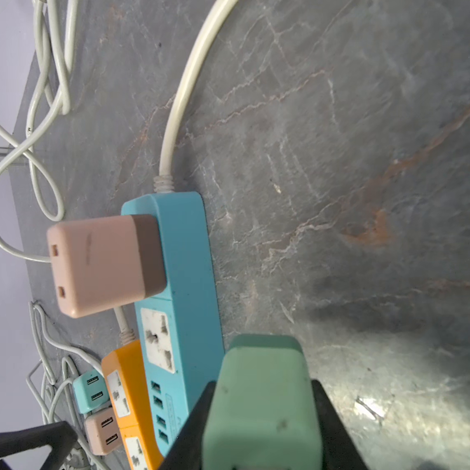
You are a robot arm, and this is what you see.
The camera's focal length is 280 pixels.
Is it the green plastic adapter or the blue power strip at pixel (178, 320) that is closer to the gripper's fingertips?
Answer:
green plastic adapter
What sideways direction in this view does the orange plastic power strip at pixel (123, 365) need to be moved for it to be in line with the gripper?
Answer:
right
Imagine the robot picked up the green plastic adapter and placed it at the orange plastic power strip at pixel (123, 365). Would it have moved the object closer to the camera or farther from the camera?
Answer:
farther
